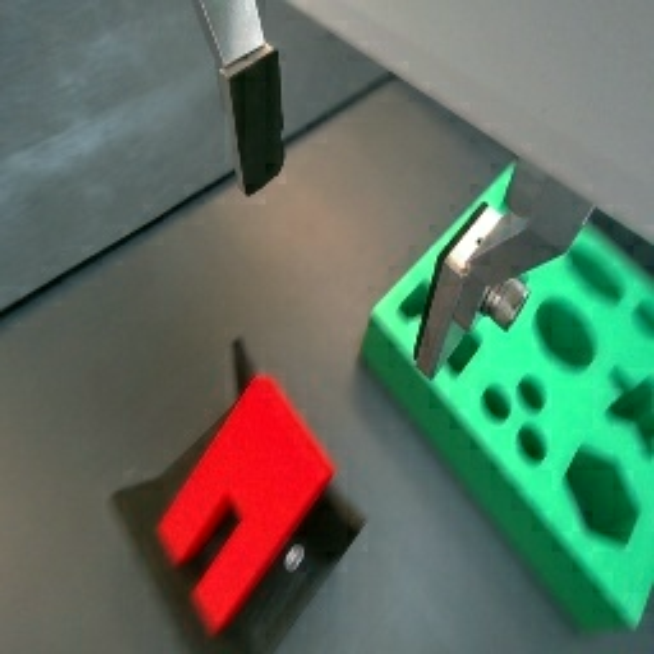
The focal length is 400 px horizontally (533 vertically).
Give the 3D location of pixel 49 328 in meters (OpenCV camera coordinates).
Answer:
(-0.226, 0.001, 0.330)

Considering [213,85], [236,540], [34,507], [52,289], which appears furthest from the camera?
[213,85]

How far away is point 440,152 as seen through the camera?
49.2cm

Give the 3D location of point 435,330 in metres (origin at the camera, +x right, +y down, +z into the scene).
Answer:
(0.037, 0.001, 0.128)

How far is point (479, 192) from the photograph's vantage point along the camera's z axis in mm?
470

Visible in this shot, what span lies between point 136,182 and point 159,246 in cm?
4.9

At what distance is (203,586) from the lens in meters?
0.241

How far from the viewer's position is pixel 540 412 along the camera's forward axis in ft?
0.981

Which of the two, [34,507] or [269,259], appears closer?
[34,507]

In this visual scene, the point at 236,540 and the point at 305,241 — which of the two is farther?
the point at 305,241

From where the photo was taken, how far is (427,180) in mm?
467

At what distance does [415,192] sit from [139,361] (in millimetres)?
319

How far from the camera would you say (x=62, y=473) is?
286 millimetres

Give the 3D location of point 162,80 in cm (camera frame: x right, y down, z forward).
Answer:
(-15.2, -17.8, 38.1)

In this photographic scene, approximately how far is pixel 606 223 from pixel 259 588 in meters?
0.473

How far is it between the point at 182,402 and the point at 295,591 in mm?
139

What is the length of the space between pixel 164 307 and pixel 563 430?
33.2cm

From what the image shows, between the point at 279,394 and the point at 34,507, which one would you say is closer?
the point at 279,394

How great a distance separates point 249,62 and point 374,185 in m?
0.330

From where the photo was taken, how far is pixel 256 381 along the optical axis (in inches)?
9.78

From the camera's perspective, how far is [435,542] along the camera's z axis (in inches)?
11.79

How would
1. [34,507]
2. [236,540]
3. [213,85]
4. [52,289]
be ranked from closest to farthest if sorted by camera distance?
[236,540]
[34,507]
[52,289]
[213,85]

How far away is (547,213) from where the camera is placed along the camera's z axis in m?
0.090
